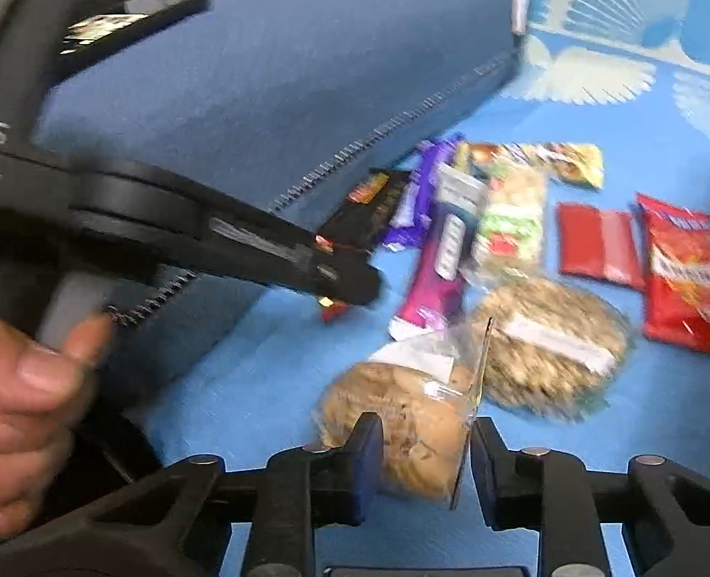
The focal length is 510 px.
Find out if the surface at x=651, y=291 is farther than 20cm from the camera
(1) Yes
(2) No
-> 1
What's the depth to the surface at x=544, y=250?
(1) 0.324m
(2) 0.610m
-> 1
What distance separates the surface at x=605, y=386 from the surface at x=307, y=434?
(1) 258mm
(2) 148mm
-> 2
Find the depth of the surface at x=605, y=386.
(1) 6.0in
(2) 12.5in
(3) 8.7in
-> 3
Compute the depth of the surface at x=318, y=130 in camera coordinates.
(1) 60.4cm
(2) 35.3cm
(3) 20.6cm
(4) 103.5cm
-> 2
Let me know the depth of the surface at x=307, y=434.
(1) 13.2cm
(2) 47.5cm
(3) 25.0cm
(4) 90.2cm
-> 3
